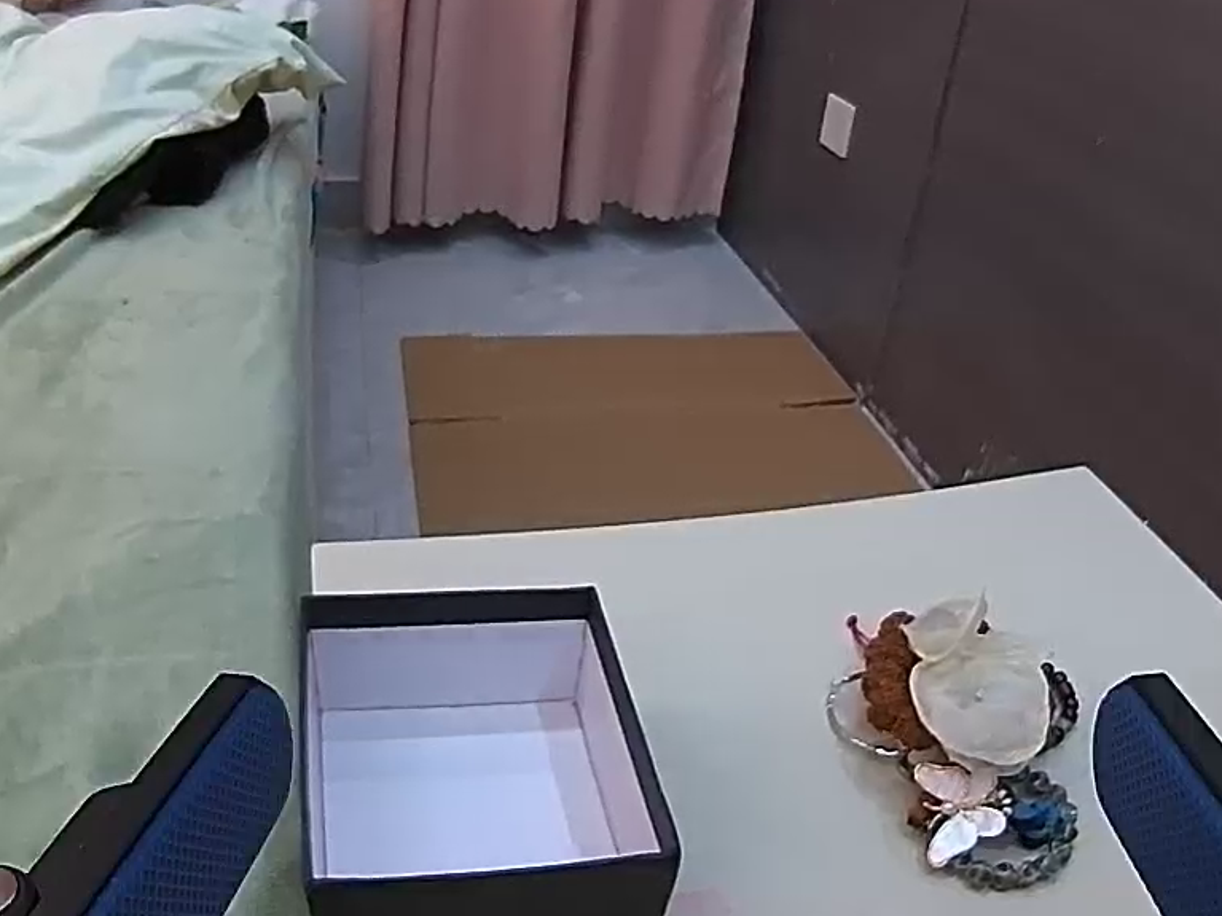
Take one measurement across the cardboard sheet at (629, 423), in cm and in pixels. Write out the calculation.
True span: about 65.8 cm
Endpoints: (410, 438), (861, 409)
Span in pixels = sqrt((861 - 410)^2 + (438 - 409)^2) = 452 px
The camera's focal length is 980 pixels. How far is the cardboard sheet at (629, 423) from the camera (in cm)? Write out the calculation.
Distance = focal length * true span / span in pixels = 980 * 65.8 / 452 = 142.7 cm
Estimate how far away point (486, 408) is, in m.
1.327
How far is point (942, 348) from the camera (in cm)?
128.2
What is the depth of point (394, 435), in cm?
124.7
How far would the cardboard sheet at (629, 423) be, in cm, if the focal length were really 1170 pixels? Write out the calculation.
Distance = focal length * true span / span in pixels = 1170 * 65.8 / 452 = 170.3 cm
